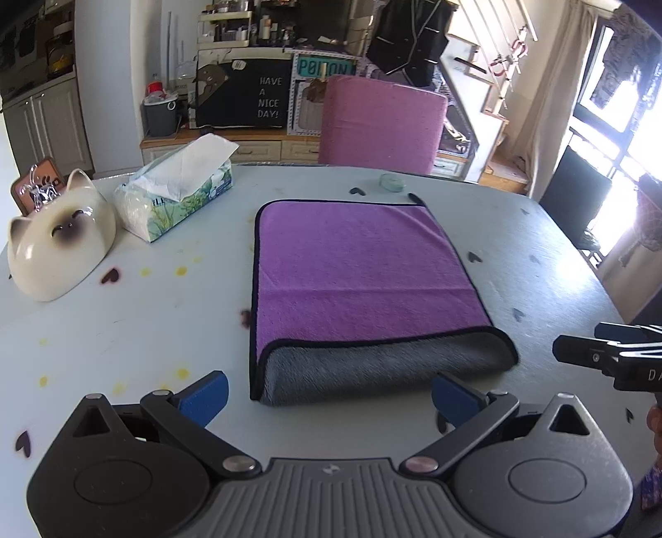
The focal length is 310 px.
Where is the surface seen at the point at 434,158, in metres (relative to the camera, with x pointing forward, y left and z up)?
(1.795, -0.679, 0.937)

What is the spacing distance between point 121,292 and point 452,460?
0.374 m

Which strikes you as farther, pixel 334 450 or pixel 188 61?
pixel 188 61

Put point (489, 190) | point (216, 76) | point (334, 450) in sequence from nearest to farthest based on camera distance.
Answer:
point (334, 450) < point (489, 190) < point (216, 76)

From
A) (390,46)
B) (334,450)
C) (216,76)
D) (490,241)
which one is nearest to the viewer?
(334,450)

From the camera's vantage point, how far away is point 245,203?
44.3 centimetres

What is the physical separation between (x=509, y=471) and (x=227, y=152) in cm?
46.1

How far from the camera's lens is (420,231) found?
17.82 inches

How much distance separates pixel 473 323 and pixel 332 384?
20.0cm

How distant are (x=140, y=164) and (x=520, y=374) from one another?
7.567 feet

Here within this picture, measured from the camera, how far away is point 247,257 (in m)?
0.372

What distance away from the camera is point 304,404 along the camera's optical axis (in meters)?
0.267

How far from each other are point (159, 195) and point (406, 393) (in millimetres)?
367

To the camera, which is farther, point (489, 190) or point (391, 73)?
point (391, 73)

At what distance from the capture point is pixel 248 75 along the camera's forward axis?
4.799 ft

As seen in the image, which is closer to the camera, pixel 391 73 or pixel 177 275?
pixel 177 275

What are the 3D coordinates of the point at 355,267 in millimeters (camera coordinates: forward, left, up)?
(380, -30, 42)

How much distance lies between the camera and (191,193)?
14.38 inches

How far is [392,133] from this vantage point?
1.617m

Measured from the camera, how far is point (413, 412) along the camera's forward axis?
0.276 m

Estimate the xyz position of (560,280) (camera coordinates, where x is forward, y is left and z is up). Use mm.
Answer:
(458, -426, 40)

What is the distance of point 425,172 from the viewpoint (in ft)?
6.094

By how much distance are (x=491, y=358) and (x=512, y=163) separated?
9.892ft
